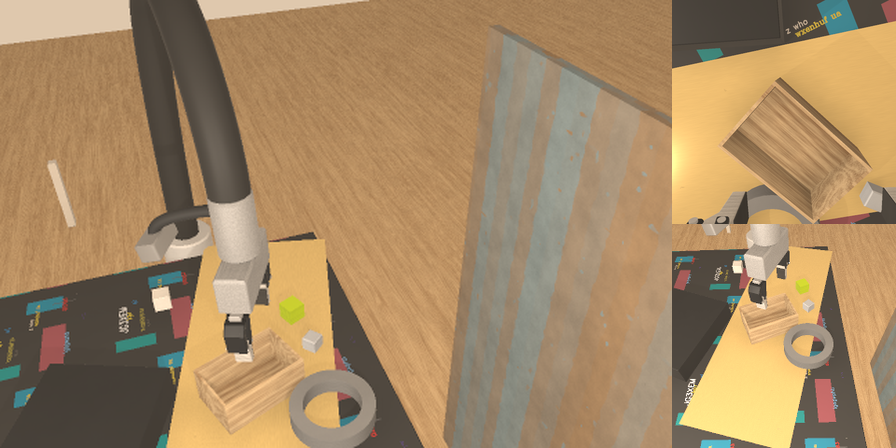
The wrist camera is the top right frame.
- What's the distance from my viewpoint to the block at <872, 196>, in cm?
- 23.2cm
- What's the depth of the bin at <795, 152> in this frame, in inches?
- 9.7in
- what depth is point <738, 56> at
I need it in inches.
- 9.0in
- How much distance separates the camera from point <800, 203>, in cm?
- 21.5cm
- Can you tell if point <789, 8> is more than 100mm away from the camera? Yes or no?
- yes
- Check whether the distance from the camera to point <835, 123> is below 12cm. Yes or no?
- no
